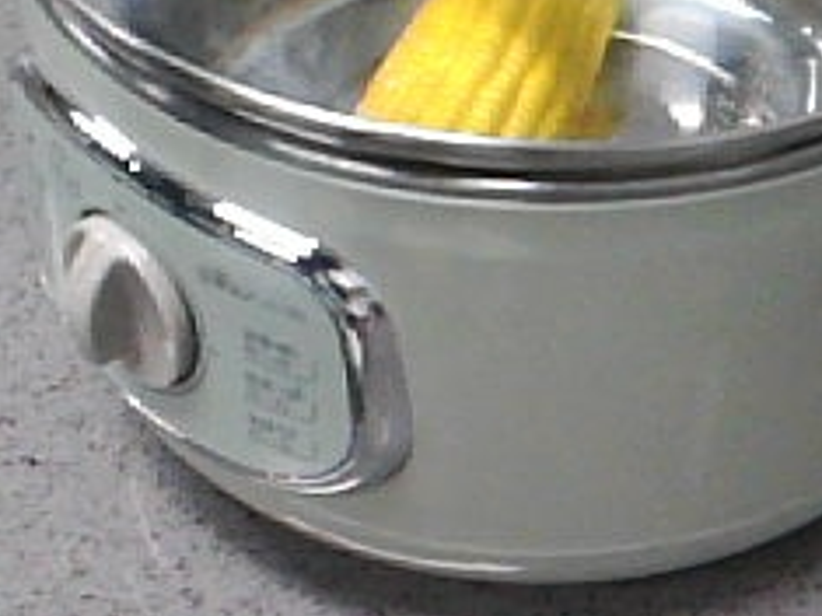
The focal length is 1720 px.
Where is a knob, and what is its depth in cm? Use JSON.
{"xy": [124, 306], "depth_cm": 36.2}
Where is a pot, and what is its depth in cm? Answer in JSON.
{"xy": [620, 355], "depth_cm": 34.1}
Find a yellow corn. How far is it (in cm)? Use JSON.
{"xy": [505, 43], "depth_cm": 41.2}
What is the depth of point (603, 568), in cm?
39.4
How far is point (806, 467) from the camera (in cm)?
38.5
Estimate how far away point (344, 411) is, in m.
0.350
